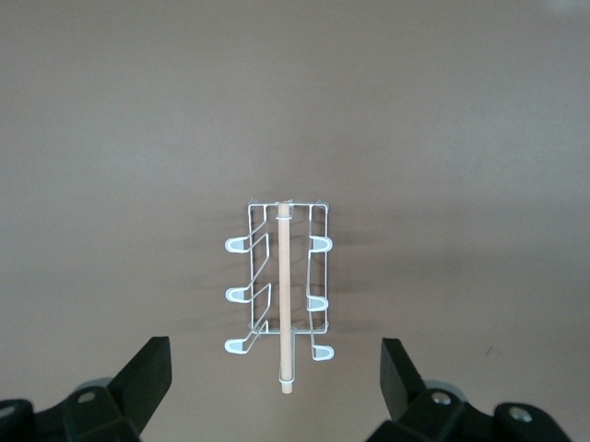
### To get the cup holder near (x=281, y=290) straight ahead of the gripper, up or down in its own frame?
Down

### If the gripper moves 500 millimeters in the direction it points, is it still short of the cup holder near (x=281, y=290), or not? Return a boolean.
False

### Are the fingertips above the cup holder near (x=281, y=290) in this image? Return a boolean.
False

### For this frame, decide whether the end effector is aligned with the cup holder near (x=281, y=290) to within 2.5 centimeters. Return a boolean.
False

